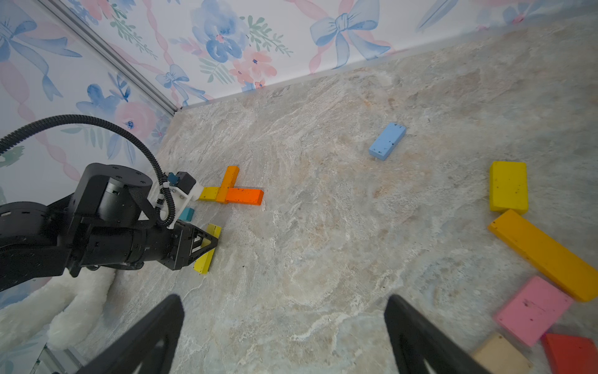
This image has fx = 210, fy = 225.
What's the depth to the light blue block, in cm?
36.0 cm

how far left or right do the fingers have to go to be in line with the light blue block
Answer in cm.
17.2 cm right

